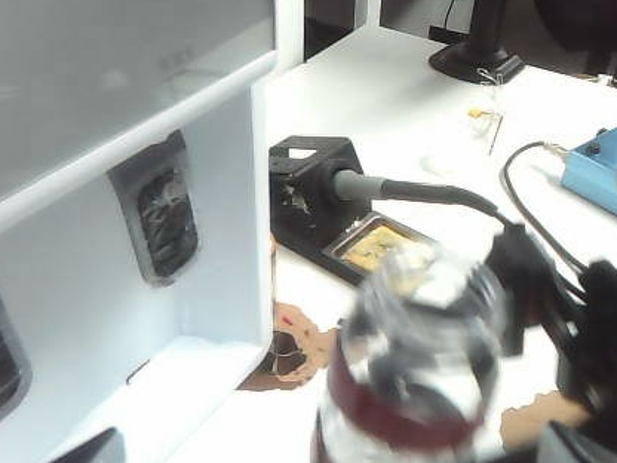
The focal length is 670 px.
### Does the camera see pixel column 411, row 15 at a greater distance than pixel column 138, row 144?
Yes

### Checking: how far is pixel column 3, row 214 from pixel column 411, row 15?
2.275 meters

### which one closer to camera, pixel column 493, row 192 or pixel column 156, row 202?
Pixel column 156, row 202

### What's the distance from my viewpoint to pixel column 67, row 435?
0.387 meters

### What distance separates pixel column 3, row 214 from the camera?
0.224 meters

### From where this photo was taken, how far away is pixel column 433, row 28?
2.419 meters

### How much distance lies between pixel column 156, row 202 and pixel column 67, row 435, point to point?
0.167 meters

